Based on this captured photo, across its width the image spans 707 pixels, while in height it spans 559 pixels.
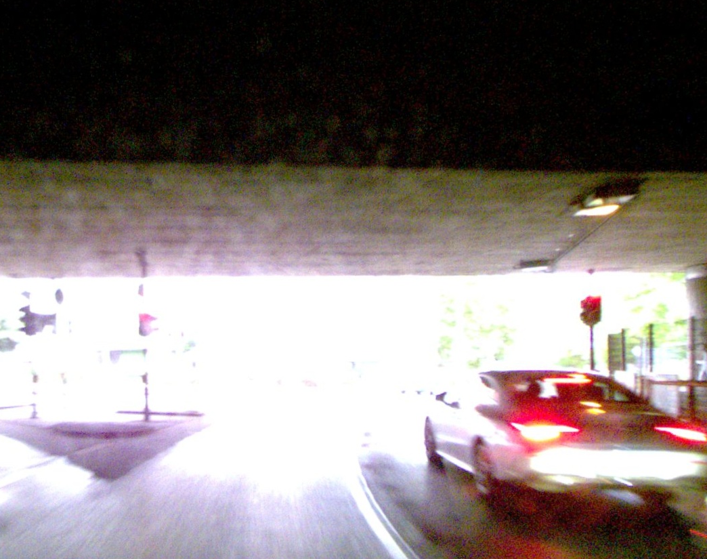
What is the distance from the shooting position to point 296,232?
1418cm

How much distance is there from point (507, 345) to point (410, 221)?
5600 cm

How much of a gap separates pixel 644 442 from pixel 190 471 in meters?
5.40

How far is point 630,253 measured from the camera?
2139 centimetres

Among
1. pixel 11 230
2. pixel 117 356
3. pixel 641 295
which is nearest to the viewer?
pixel 11 230

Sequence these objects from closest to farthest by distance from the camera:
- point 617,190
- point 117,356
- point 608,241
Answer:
point 617,190 < point 608,241 < point 117,356

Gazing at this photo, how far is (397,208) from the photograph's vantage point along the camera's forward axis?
12803 millimetres

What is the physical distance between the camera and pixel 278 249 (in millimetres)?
15996

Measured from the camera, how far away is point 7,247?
12.7 meters

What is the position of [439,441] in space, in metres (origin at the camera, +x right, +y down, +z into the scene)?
(1.08, 2.25, 9.04)

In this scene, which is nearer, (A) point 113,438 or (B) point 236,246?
(A) point 113,438

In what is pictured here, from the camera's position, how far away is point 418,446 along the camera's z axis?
11765mm

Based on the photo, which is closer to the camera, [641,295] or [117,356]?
[117,356]

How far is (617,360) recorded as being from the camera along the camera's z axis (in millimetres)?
21314

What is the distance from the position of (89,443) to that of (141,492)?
184 inches

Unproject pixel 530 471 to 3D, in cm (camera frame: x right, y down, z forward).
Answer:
(155, 182, 633)

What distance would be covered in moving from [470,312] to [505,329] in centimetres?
527

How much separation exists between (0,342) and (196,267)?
24284 mm

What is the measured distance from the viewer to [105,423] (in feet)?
46.4

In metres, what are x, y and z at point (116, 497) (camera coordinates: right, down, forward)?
(-2.87, 2.63, 6.84)

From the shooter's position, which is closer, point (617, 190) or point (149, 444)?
point (149, 444)

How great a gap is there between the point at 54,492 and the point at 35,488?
470 millimetres

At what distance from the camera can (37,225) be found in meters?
11.0
